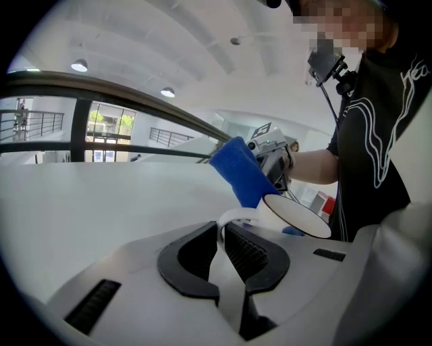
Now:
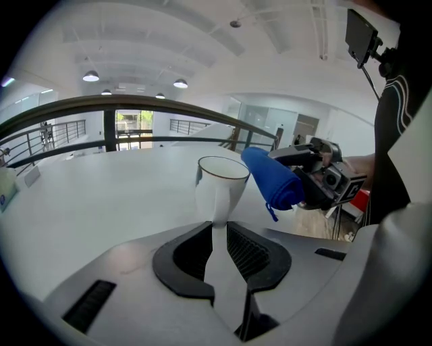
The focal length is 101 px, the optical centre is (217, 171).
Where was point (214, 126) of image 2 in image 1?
[196, 139]
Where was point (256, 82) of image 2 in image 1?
[241, 101]
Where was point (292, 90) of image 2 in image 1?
[274, 111]
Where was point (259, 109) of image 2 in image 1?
[241, 127]
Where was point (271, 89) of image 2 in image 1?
[254, 109]
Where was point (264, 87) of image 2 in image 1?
[249, 107]
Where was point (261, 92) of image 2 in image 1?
[245, 112]
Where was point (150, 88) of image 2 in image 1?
hidden
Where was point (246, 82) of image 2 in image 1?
[232, 100]
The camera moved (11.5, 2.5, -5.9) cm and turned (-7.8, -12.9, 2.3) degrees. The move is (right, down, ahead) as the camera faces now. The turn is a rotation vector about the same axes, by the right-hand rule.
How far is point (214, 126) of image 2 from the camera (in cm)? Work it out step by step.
Match in image 1: (196, 139)
Lens distortion: small
With the camera's turn undone = (196, 139) rotated by (7.8, 12.9, -2.3) degrees = (217, 124)
Shift in x = 217 − 214 = 3 px, too small to triangulate
Estimated depth ≈ 273.9 cm
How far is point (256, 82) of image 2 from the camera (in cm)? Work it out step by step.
Match in image 1: (241, 101)
Lens distortion: too large to triangulate
Estimated depth ≈ 253.4 cm
